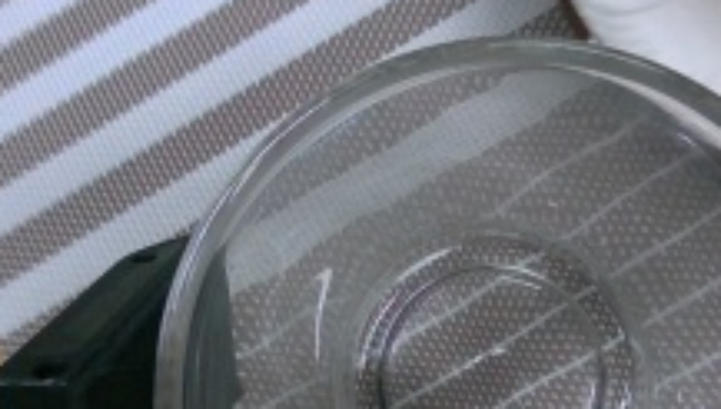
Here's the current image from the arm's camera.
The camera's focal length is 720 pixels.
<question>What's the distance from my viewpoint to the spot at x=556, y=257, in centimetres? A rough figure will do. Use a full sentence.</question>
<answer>The distance from the camera to the spot at x=556, y=257 is 14 centimetres.</answer>
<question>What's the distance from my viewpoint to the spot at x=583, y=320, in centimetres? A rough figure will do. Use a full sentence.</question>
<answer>The distance from the camera to the spot at x=583, y=320 is 14 centimetres.</answer>
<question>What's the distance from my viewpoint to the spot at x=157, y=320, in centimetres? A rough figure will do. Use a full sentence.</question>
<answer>The distance from the camera to the spot at x=157, y=320 is 8 centimetres.</answer>
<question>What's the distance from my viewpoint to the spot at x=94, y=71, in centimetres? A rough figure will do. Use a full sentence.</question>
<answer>The distance from the camera to the spot at x=94, y=71 is 19 centimetres.</answer>
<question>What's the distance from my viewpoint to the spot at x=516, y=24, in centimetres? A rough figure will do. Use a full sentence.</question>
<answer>The distance from the camera to the spot at x=516, y=24 is 17 centimetres.</answer>
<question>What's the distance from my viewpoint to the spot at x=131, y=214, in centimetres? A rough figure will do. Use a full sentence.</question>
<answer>The distance from the camera to the spot at x=131, y=214 is 18 centimetres.</answer>
